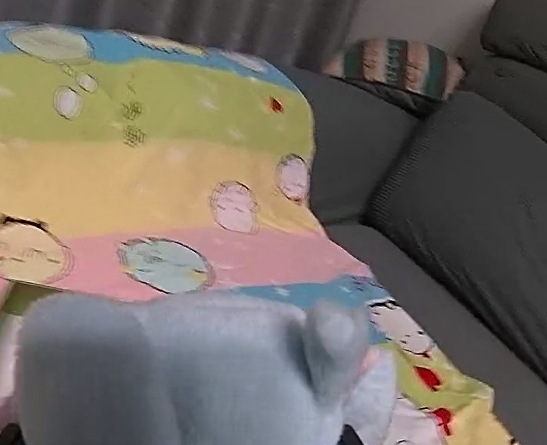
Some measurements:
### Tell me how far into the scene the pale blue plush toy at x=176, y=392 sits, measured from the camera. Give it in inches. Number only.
2.9

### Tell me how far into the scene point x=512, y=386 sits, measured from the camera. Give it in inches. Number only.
25.0

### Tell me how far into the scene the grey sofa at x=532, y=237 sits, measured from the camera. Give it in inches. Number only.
29.9

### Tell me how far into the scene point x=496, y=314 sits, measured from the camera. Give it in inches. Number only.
29.7

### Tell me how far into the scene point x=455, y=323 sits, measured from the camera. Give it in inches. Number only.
28.7

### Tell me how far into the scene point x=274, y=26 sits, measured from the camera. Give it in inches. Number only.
49.5

